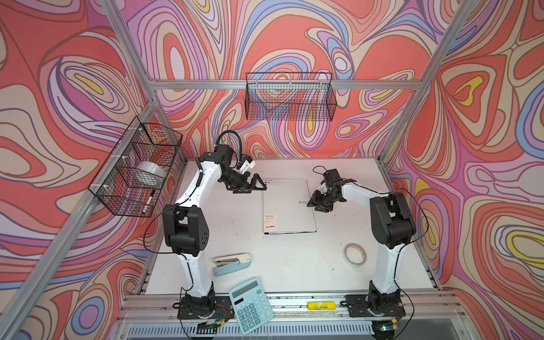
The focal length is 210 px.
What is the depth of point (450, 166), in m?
0.79
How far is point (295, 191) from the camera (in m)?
1.08
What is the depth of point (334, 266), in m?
0.84
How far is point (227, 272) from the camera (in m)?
0.81
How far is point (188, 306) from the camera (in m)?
0.68
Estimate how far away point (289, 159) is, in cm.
127.0
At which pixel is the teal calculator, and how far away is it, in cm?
(252, 308), 72.6 cm
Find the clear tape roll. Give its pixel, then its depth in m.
(346, 260), 0.846 m
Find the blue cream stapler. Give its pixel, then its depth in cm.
(229, 264), 81.9 cm
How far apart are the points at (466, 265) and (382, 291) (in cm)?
35.3
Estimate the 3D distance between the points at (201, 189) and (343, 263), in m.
0.65
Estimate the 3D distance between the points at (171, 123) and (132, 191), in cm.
45.7
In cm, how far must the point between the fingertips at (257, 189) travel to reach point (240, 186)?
10.5
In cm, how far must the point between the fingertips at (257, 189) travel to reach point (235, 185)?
11.5
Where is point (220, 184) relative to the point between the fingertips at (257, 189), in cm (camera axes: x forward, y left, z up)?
-14.1, 11.7, 2.5
